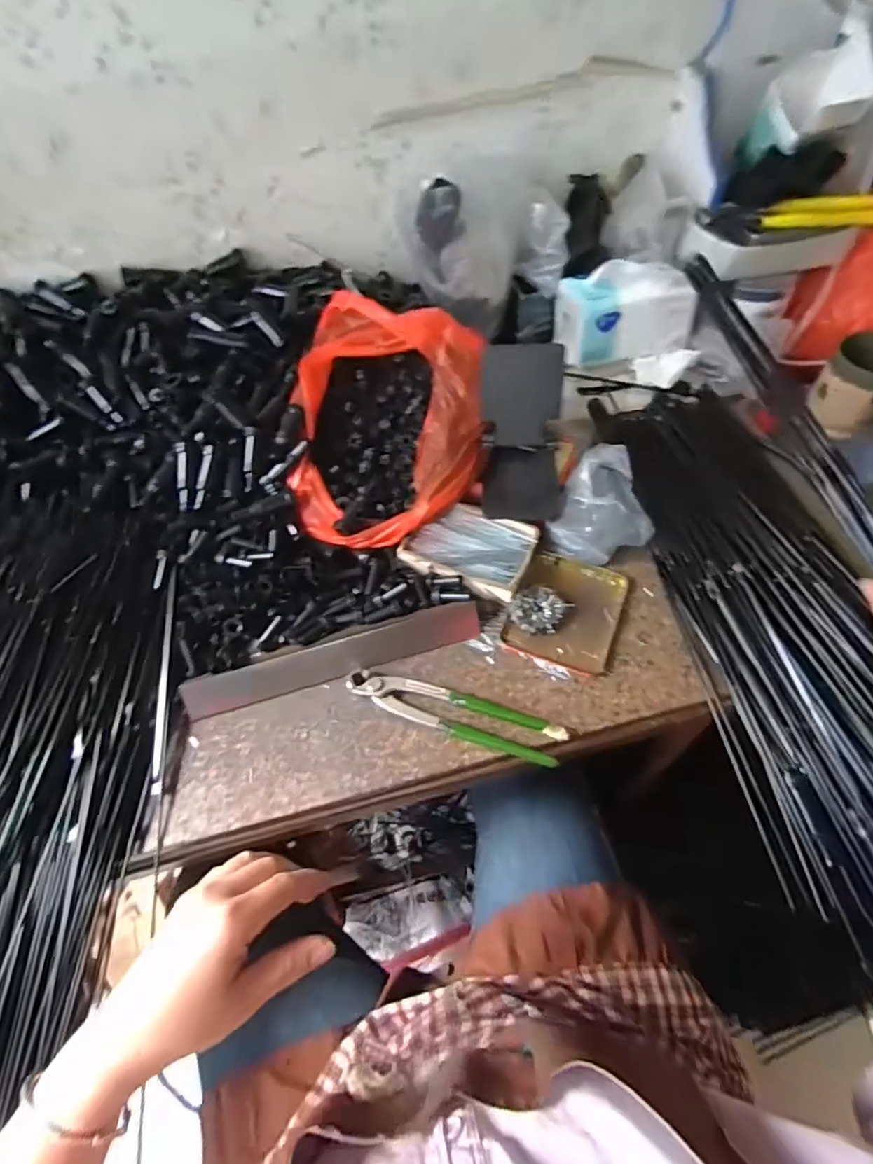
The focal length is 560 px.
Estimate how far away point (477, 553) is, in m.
0.567
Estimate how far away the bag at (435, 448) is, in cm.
58.2
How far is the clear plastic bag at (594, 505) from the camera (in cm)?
58.5
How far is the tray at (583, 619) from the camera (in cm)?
55.3
